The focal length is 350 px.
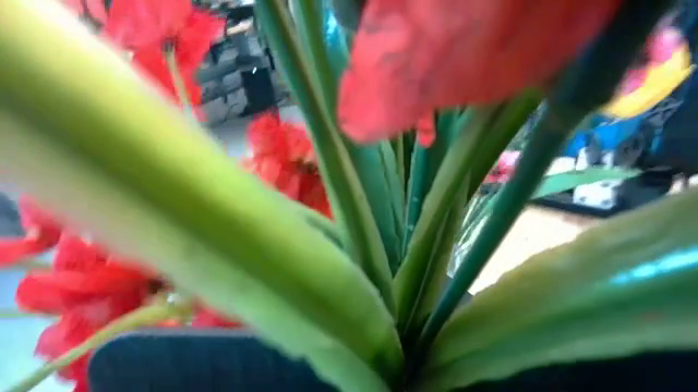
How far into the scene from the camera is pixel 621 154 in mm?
512

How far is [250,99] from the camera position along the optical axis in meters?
3.227

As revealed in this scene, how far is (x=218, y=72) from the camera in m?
3.507

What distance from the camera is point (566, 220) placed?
54.3 cm

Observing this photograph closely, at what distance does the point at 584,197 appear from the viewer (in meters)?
0.550

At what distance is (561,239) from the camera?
0.512m

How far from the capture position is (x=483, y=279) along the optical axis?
1.542 feet

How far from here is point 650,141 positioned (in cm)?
45.1
